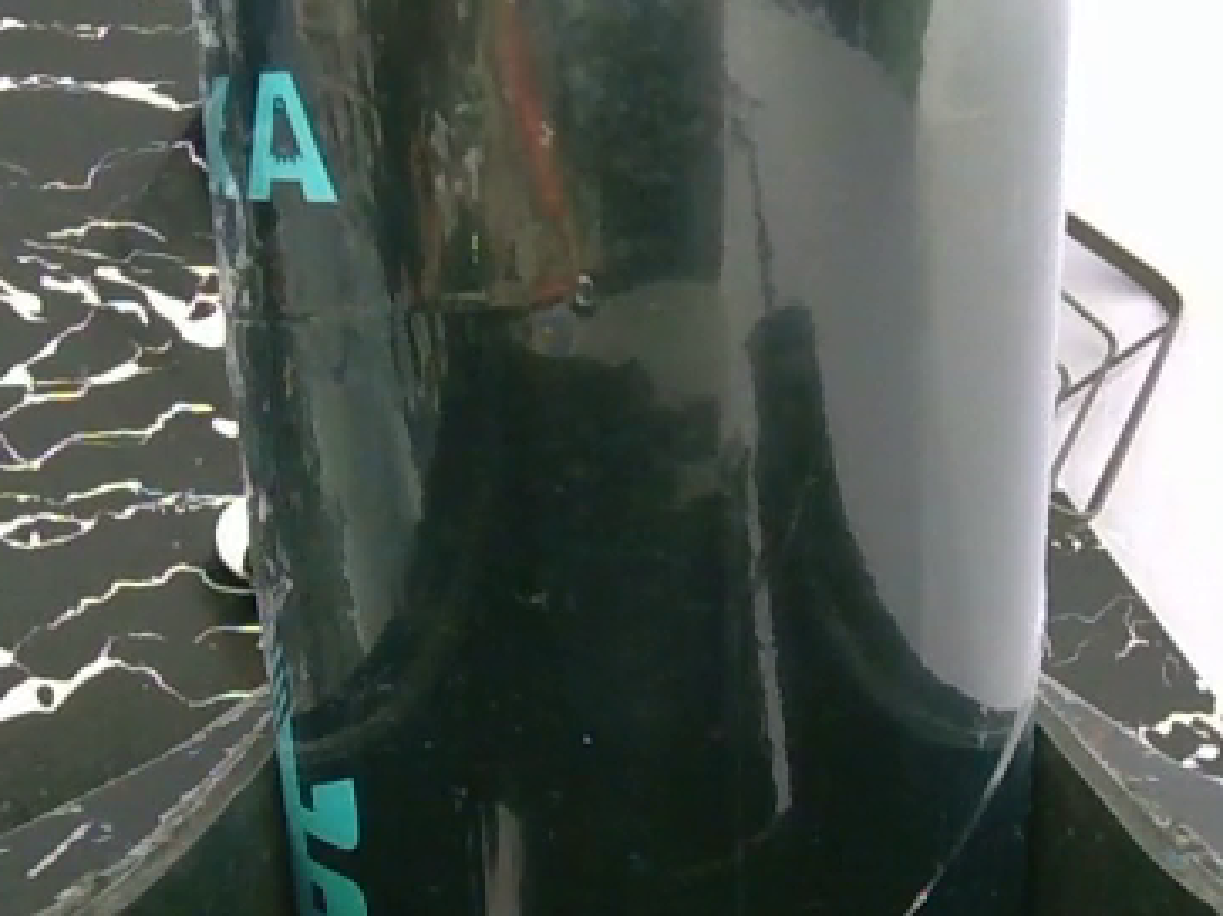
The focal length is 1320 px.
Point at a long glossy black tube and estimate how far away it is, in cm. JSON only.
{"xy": [635, 18], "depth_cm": 7.8}
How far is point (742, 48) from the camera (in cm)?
7.9
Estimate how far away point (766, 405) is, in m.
0.09
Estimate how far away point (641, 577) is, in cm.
8.7
